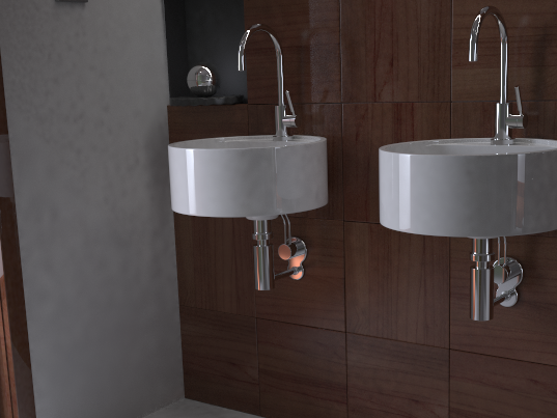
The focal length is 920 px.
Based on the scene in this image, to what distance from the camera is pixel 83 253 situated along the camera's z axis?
2598 millimetres

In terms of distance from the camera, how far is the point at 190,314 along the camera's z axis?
2.92 meters

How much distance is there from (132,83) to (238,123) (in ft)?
1.10

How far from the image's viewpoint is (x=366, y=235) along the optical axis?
8.17ft

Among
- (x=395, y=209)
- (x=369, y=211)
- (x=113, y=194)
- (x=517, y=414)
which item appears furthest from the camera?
(x=113, y=194)

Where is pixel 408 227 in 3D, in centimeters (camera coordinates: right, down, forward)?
(27, 4, 195)

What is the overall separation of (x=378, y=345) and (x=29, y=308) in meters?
0.95

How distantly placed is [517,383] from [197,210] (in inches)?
35.7

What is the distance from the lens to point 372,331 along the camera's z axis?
2523 millimetres

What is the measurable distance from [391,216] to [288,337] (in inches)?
32.2

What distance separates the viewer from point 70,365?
258 centimetres

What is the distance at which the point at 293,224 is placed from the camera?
2.63 metres

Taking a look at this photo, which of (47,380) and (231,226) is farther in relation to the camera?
(231,226)

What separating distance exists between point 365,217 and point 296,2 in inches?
23.9

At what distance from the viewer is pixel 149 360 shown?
112 inches

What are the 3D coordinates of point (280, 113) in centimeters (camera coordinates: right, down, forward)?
(1, -26, 252)

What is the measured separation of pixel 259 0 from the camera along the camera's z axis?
2.59 metres

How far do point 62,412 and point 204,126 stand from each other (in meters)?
0.93

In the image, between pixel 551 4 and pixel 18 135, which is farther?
pixel 18 135

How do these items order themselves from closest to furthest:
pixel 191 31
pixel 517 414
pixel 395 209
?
pixel 395 209 < pixel 517 414 < pixel 191 31

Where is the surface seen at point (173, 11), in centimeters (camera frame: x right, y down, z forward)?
(-32, -60, 285)

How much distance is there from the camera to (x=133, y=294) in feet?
9.09

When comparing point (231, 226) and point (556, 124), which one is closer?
point (556, 124)
